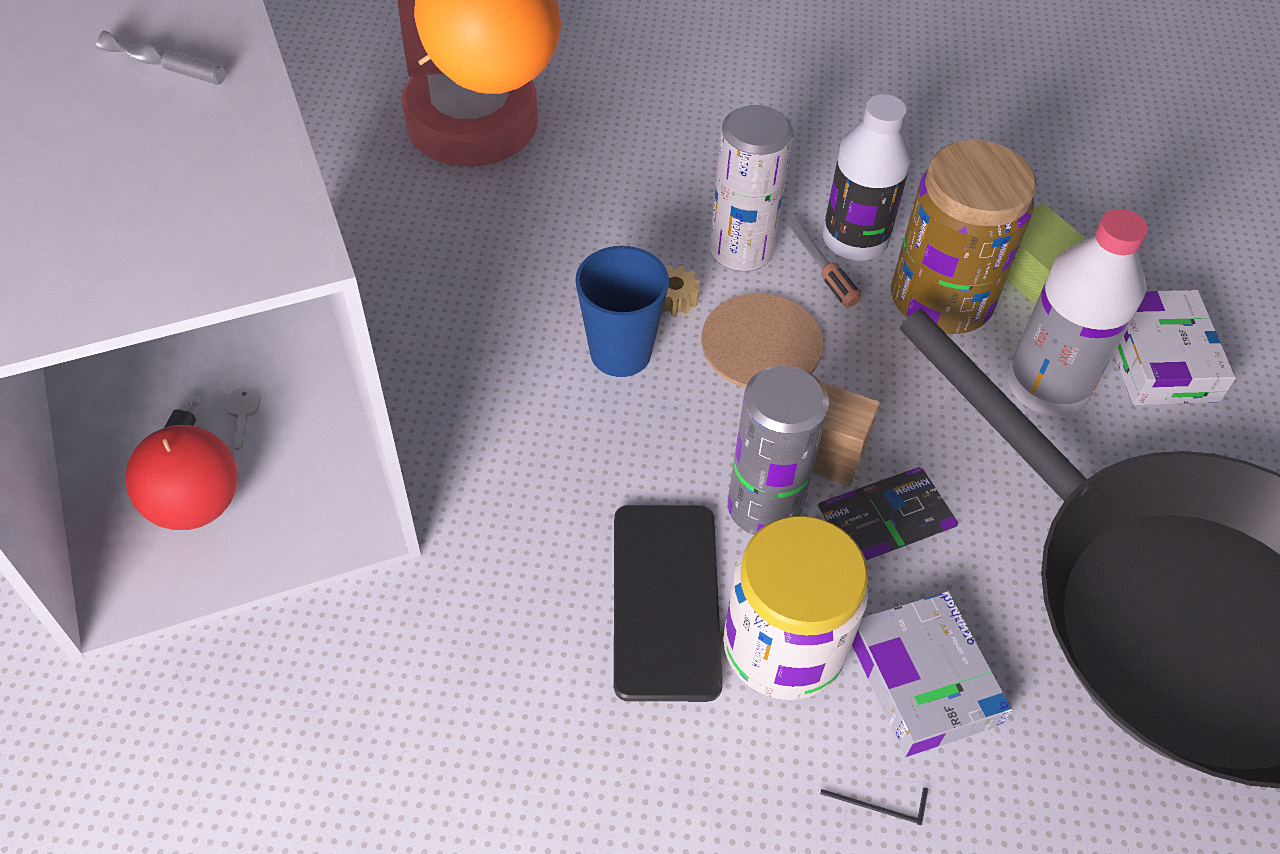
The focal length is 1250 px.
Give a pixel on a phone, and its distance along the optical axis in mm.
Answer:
(666, 604), 831 mm

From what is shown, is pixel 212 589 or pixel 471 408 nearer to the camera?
pixel 212 589

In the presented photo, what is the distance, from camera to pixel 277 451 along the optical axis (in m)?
0.895

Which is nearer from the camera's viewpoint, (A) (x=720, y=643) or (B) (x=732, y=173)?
(A) (x=720, y=643)

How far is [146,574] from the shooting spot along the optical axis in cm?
83.5

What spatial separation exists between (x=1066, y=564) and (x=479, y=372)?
17.56 inches

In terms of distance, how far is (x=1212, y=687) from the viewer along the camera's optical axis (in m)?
0.811

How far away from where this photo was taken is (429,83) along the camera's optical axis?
1.058 metres

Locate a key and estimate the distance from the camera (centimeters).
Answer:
[242, 410], 91.1 centimeters

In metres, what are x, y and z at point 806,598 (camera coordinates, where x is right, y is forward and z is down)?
(0.097, 0.728, 0.100)

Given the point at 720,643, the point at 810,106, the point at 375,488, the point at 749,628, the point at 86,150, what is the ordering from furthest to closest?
the point at 810,106 → the point at 375,488 → the point at 720,643 → the point at 749,628 → the point at 86,150

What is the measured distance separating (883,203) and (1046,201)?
188 millimetres

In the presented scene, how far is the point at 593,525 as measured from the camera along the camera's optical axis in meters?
0.875

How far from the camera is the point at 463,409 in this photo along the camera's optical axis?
36.63 inches

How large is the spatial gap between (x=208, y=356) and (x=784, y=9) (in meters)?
0.650

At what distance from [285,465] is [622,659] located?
0.282m

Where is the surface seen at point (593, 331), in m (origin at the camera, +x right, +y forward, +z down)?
(-0.034, 0.911, -0.070)

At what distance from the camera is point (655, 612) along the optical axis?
2.715 ft

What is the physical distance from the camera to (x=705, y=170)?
1.087 meters
